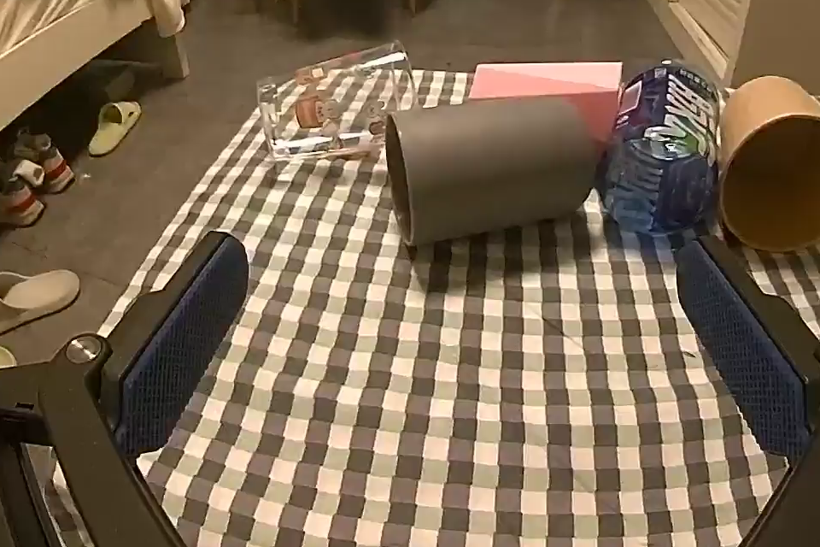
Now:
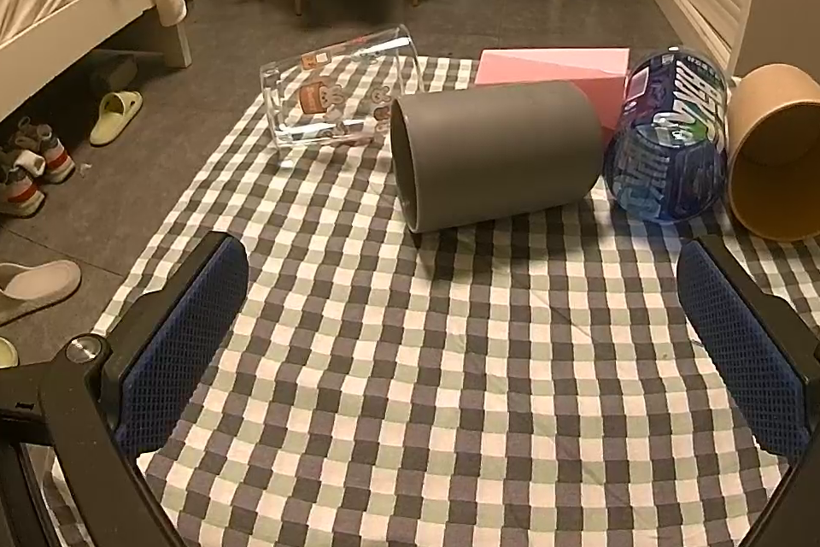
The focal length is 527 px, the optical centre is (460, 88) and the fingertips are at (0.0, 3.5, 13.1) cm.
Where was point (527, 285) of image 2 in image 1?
[520, 297]
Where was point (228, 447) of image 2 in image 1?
[226, 455]
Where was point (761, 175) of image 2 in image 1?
[752, 187]
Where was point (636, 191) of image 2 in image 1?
[629, 203]
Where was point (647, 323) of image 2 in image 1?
[639, 334]
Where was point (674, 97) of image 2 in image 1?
[665, 111]
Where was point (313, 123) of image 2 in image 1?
[310, 137]
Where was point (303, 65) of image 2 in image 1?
[299, 80]
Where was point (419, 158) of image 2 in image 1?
[413, 173]
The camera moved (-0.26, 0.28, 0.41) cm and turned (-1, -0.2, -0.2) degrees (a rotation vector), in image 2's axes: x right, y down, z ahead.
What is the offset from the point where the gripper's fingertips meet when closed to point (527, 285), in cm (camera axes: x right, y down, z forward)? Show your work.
In image 1: (520, 297)
Lens distortion: small
With the camera's turn undone = (520, 297) rotated by (1, 0.2, 0.2) degrees = (521, 287)
Disparity in x = 521 - 527 = -6 px, too small to triangulate
Depth by eye ≈ 24.0 cm
Right of the camera ≈ 3.2 cm
Down from the camera ≈ 9.5 cm
Offset = (right, down, depth) - fingertips = (3.2, 9.5, 24.0) - (0.0, 3.5, 13.1) = (3.2, 6.0, 10.9) cm
Between the fingers? no
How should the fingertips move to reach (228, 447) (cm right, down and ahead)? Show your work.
In image 1: (226, 455)
Lens distortion: too large to triangulate
Depth by eye ≈ 15.3 cm
Right of the camera ≈ -8.9 cm
Down from the camera ≈ 13.8 cm
Offset = (right, down, depth) - fingertips = (-8.9, 13.8, 15.3) - (0.0, 3.5, 13.1) = (-8.9, 10.3, 2.2) cm
Between the fingers? no
